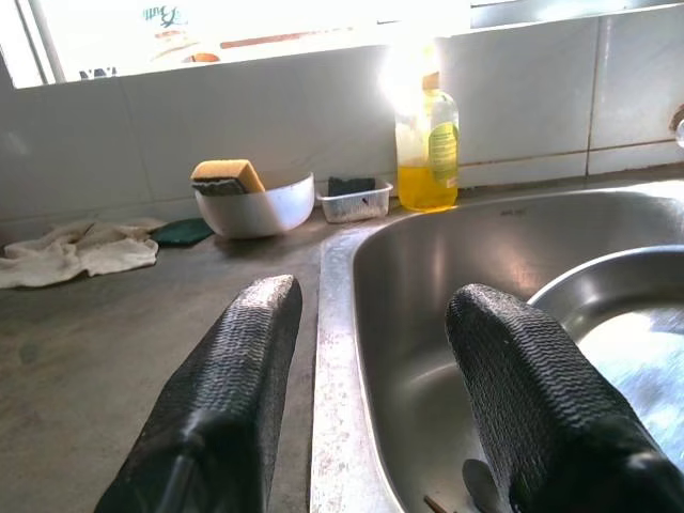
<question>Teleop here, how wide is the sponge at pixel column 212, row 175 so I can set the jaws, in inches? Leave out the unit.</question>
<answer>1.3</answer>
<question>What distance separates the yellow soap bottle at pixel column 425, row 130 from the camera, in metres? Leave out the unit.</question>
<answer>0.497</answer>
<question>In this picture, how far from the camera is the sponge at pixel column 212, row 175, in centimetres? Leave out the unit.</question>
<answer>45.7</answer>
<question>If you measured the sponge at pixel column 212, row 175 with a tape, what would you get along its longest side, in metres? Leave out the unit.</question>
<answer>0.072</answer>
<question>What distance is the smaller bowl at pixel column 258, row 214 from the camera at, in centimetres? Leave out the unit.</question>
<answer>47.1</answer>
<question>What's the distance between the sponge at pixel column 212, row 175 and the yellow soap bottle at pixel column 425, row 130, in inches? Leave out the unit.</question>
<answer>9.6</answer>
